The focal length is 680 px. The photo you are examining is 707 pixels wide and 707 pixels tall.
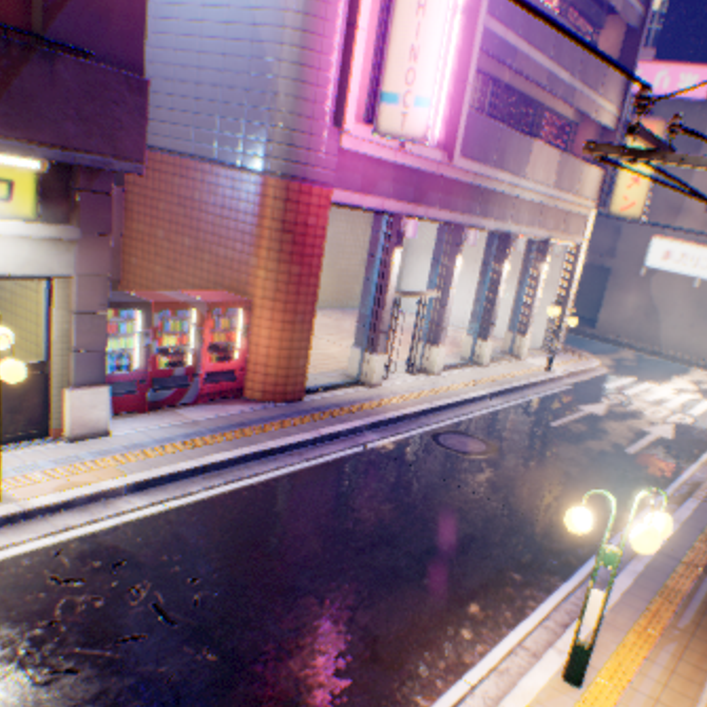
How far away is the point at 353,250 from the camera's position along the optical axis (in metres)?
26.9

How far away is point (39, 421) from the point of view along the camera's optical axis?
11050mm

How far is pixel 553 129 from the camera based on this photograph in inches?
945

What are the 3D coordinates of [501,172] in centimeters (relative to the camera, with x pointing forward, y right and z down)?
(1875, 415, -487)

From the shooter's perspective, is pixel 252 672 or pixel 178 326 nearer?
pixel 252 672

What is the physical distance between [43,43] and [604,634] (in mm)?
9751

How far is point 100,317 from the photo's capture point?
11181 mm

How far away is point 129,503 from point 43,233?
3876 mm

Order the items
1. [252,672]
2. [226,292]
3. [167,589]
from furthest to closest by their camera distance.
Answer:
[226,292], [167,589], [252,672]

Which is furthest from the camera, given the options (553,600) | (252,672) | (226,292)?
(226,292)

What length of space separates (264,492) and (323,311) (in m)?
16.1

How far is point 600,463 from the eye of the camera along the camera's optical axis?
14690 mm

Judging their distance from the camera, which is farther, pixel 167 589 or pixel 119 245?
pixel 119 245

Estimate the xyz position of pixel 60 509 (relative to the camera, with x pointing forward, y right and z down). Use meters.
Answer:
(9.43, -3.82, 2.14)

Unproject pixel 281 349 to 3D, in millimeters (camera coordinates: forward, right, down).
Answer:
(14458, -1388, -3)

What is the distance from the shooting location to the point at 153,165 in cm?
1590

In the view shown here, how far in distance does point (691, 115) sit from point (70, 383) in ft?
102

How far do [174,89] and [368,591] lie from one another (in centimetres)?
1139

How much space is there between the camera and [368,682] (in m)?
6.78

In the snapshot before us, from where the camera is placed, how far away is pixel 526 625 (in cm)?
809

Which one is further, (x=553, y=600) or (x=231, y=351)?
(x=231, y=351)

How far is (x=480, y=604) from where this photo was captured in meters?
8.44

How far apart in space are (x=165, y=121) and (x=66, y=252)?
19.7ft
